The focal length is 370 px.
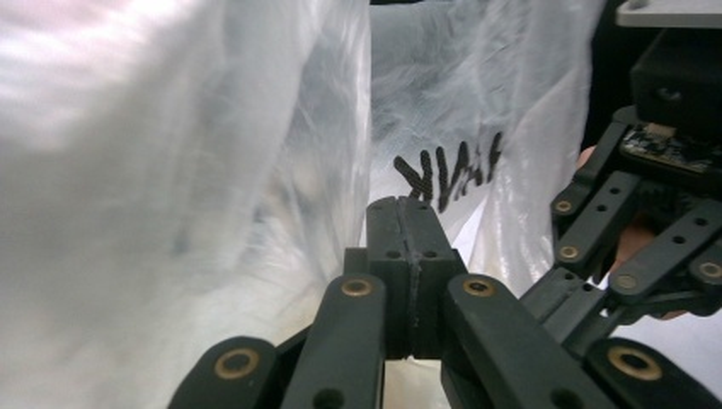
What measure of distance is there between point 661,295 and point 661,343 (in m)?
0.294

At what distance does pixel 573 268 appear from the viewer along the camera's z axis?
12.9 centimetres

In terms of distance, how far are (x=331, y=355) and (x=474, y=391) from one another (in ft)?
0.097

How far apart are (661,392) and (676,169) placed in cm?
12.1

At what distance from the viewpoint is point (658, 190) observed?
13.8cm

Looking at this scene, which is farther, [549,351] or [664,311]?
[664,311]

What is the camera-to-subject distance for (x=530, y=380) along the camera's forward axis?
48 mm

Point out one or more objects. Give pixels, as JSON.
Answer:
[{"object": "film", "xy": [479, 108]}]

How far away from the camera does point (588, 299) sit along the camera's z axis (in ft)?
0.395

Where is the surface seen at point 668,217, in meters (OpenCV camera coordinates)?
(0.118, 0.005, 0.140)

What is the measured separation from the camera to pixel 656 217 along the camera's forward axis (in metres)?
0.144

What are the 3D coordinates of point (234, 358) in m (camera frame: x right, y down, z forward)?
(-0.020, 0.025, 0.058)

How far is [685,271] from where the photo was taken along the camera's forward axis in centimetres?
11.7

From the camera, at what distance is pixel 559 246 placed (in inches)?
5.31

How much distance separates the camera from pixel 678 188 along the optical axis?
13.7 cm

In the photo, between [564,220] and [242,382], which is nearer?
[242,382]

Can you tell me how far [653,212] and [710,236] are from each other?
0.028 m
